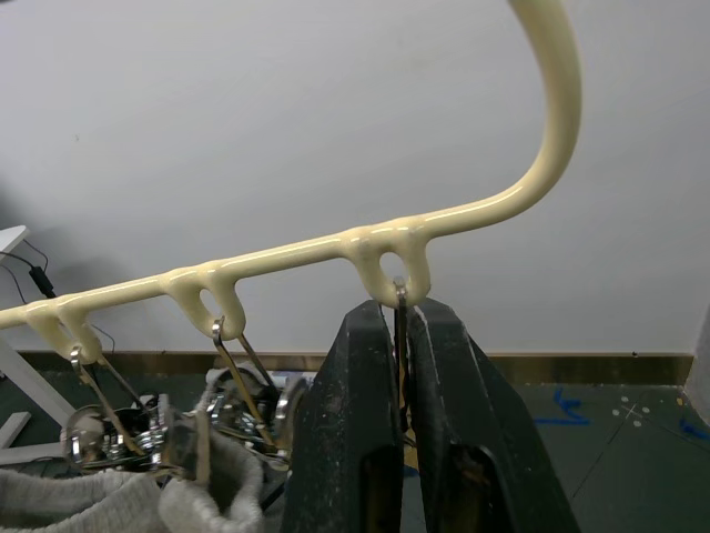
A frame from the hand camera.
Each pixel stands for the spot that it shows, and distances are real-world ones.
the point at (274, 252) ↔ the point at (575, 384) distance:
110.8 cm.
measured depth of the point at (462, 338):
7.7 cm.
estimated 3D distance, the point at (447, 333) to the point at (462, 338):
0.3 cm.
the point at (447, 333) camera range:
7.8 cm.
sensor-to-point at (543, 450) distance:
6.0 cm.
